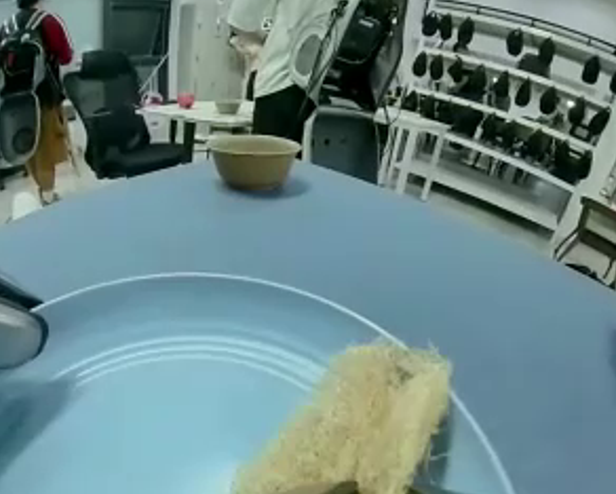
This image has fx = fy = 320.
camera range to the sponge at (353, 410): 10.7 centimetres.
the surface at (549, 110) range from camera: 236.5 centimetres.
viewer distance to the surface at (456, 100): 287.4 centimetres.
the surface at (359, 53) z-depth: 96.9 centimetres.
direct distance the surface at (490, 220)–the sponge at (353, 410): 317.3 centimetres.
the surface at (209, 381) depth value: 14.7 centimetres.
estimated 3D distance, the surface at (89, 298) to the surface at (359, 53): 106.5 centimetres.
